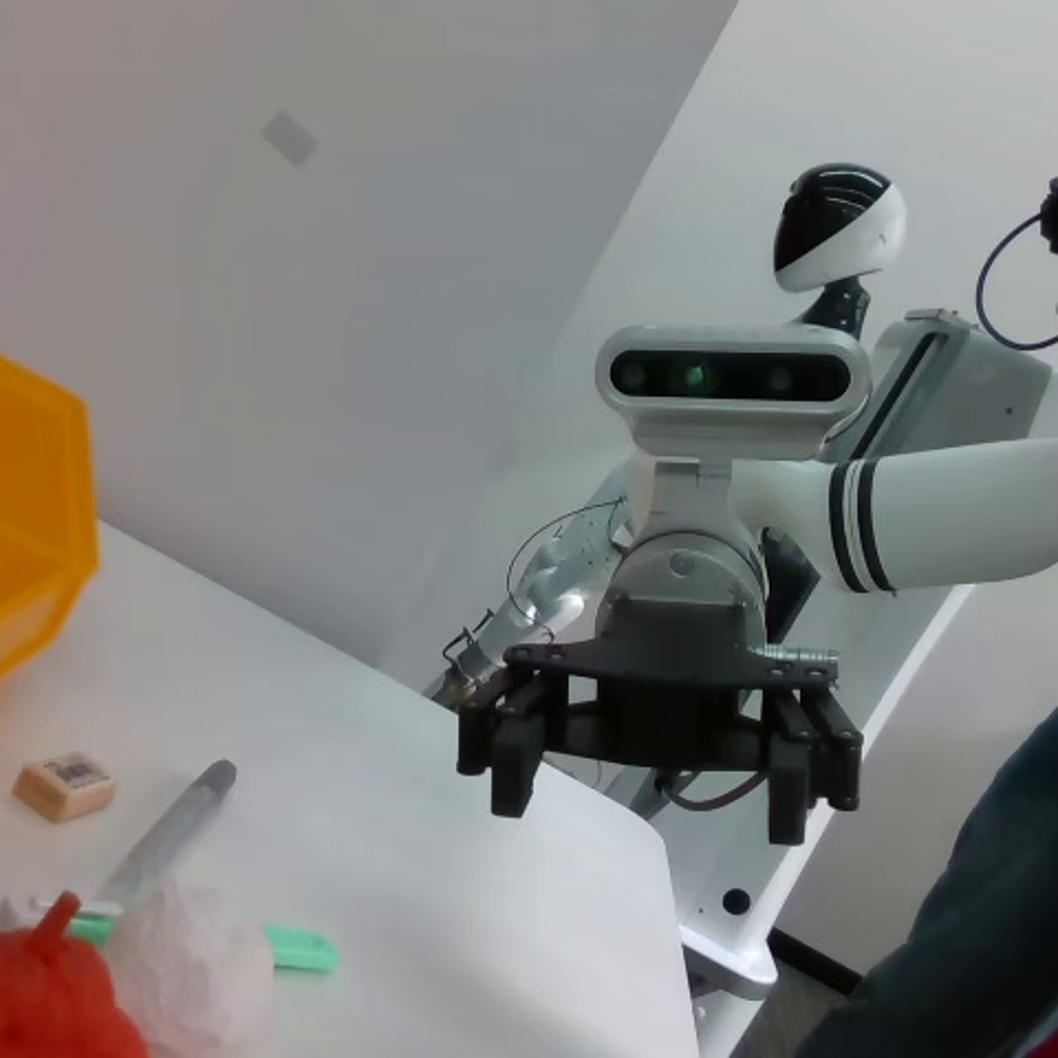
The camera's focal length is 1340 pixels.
Operator: Tell me the distance from the viewpoint to the eraser.
Robot: about 48.5 cm
Operator: For a two-finger grasp, how wide is the eraser?
Robot: about 3.3 cm
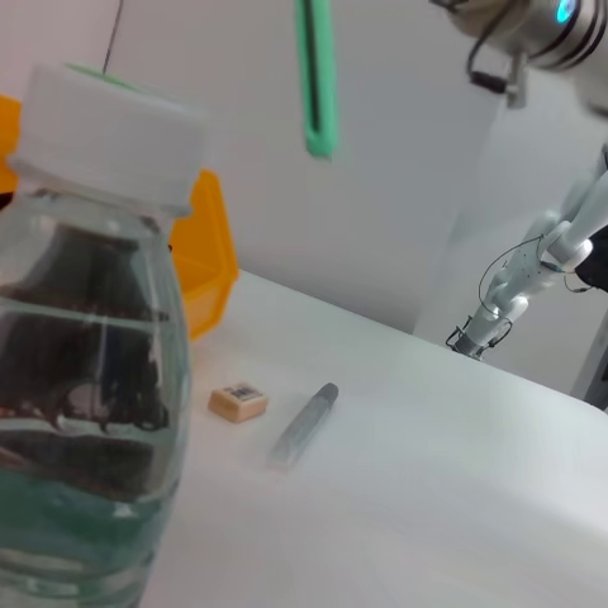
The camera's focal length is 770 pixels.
Operator: Tell me the distance from the viewpoint to the bottle.
Robot: about 13.2 cm
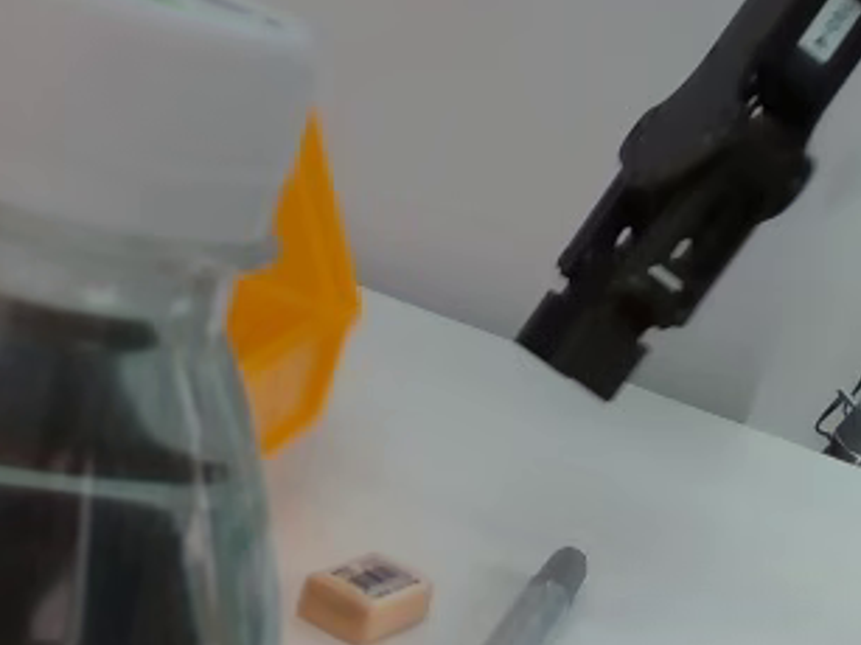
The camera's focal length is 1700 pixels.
Operator: Tell me the distance from the viewpoint to the eraser.
Robot: about 44.6 cm
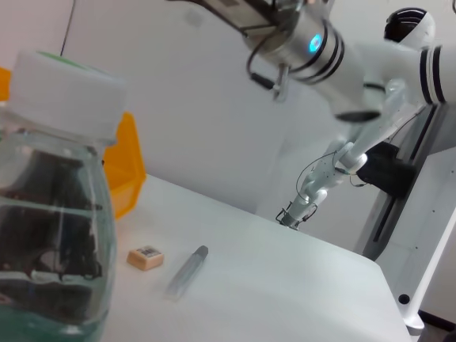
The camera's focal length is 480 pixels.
Operator: Tell me the distance from the viewpoint to the bottle.
Robot: about 13.2 cm
